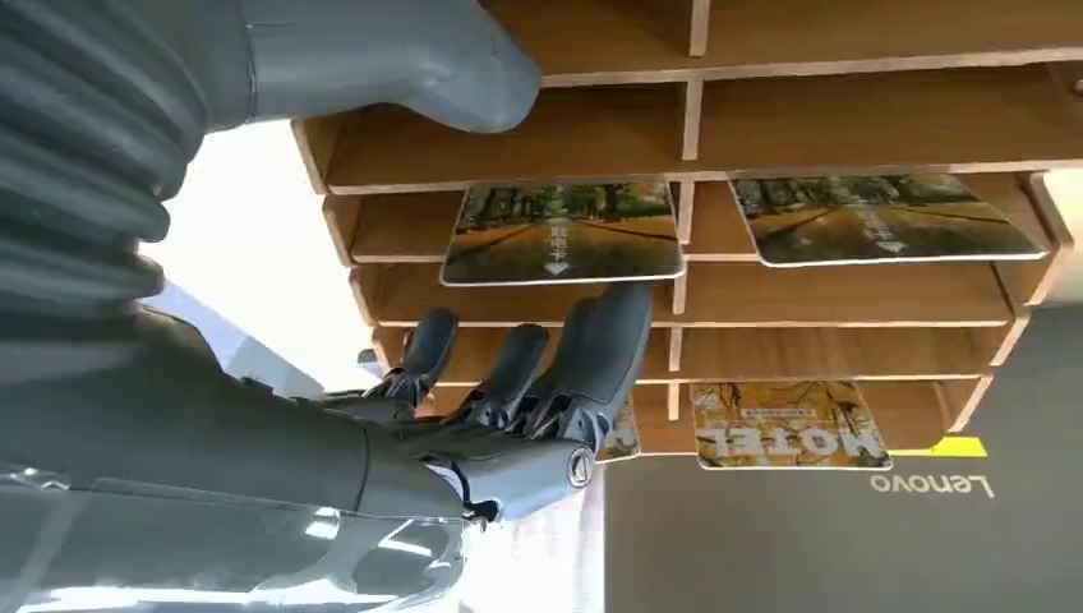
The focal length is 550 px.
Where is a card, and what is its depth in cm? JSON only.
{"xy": [584, 233], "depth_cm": 13.3}
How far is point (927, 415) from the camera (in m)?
0.197
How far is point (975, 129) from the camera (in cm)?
14.3
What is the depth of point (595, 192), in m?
0.146
